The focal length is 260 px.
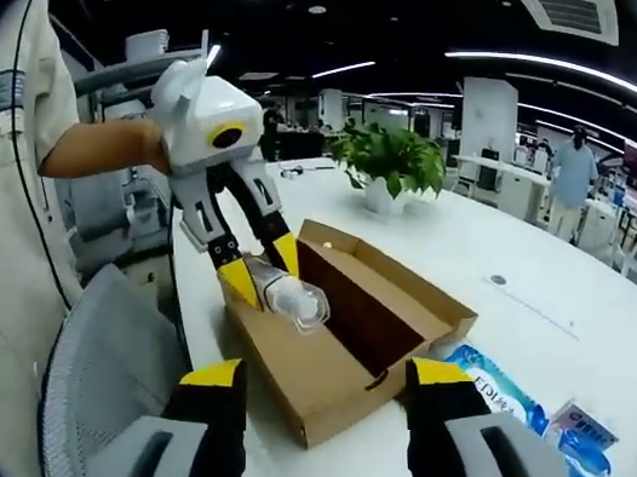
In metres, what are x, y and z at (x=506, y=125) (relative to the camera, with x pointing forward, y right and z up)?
(3.919, 3.945, 2.470)

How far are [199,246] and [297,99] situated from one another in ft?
23.05

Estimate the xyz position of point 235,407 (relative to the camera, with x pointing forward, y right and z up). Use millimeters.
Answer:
(72, -30, -59)

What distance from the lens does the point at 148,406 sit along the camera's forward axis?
0.631 feet

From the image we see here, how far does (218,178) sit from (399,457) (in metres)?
0.34

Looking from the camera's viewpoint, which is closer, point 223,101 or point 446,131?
point 223,101

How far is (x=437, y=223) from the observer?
2.483 ft

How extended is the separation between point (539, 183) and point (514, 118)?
3.14m

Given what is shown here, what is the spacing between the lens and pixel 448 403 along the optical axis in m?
0.06

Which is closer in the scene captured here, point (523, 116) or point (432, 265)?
point (432, 265)

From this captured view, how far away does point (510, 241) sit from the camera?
2.101 feet

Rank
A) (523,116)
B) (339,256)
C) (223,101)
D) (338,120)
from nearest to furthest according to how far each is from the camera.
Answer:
(223,101), (339,256), (523,116), (338,120)

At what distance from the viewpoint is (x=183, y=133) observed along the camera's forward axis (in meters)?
0.14

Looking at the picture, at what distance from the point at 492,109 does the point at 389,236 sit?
5622 mm

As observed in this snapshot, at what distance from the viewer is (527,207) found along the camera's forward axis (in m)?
2.27

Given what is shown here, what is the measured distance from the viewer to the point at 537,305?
0.37 metres

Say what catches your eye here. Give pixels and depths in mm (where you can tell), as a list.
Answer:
- box (348, 352): 325 mm
- potted green plant (394, 165): 700 mm
- bottle (290, 298): 167 mm
- grey mesh chair (105, 377)
- white round table (566, 328)

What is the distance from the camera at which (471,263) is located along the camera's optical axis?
0.53m
